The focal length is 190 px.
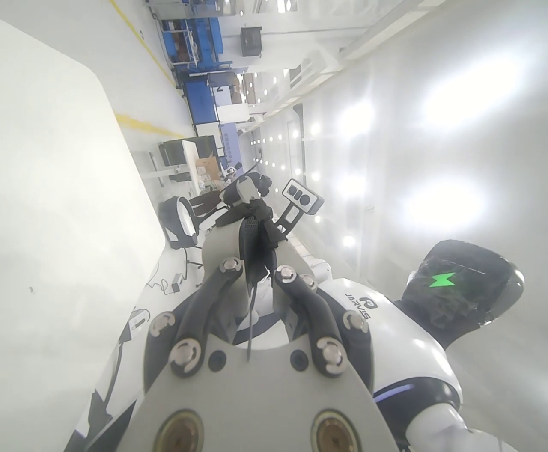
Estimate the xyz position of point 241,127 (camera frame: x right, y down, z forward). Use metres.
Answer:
(-0.792, -3.440, 6.772)

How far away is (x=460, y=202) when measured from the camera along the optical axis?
116.22 inches

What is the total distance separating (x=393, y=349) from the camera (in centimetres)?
34.7

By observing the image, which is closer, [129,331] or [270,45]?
[129,331]

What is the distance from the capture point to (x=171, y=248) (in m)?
2.729

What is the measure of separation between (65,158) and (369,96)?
5.342m

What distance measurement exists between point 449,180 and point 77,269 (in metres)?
4.360

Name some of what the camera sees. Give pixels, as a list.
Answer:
- thin strip (250, 325)

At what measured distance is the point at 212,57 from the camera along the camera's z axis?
16.730 feet

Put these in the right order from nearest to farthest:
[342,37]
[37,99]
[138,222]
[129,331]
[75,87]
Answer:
[37,99]
[75,87]
[138,222]
[129,331]
[342,37]

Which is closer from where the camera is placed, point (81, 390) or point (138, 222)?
point (81, 390)

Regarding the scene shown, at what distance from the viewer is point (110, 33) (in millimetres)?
2318

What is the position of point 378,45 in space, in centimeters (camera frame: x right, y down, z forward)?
(240.5, -376.1, 399.7)

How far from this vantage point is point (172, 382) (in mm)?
55

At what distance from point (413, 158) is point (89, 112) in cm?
450.5

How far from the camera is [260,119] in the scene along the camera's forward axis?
22.682 ft

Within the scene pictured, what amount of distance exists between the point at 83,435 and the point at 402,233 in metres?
4.721

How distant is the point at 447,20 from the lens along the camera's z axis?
113.29 inches
